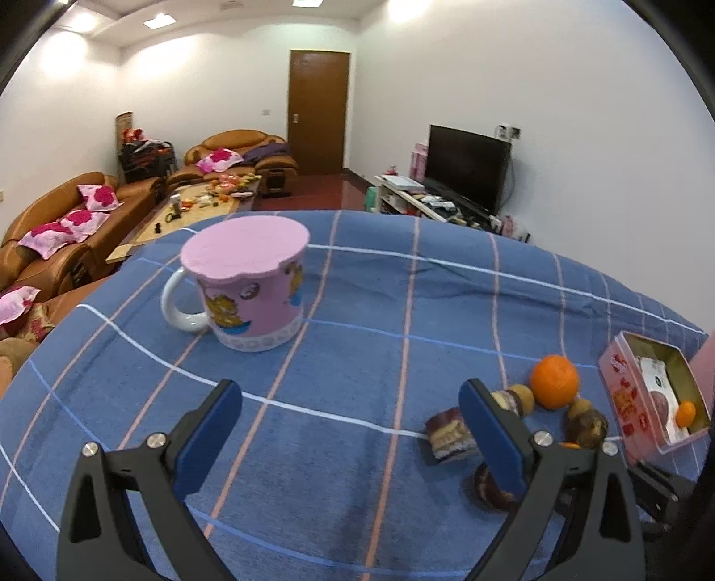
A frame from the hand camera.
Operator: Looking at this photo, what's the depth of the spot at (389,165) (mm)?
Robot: 2716
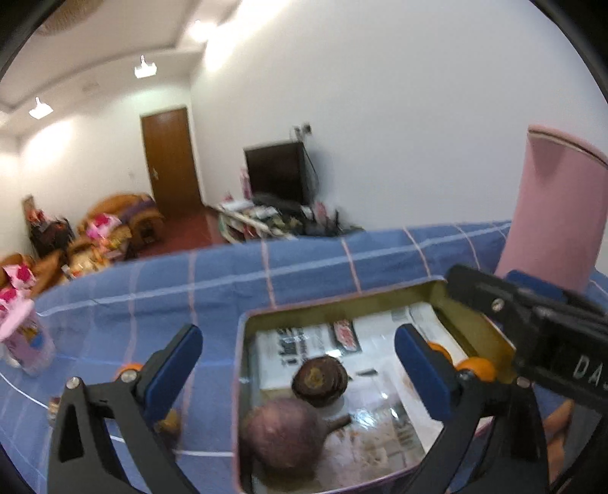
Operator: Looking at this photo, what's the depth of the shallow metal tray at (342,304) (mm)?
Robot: 203
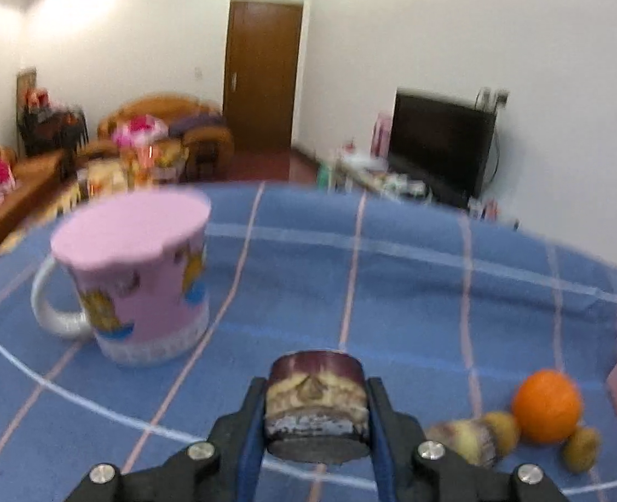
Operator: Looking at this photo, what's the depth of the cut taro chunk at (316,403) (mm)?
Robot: 87
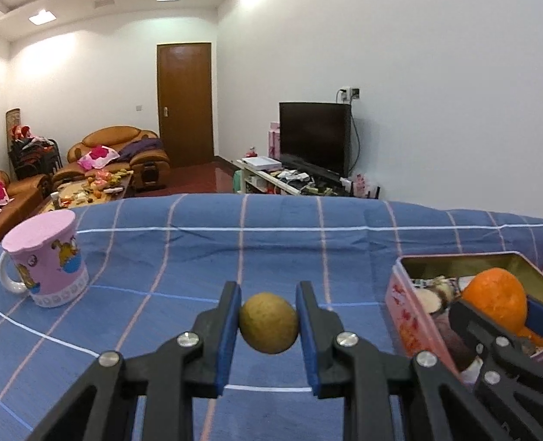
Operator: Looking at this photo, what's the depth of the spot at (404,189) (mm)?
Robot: 1307
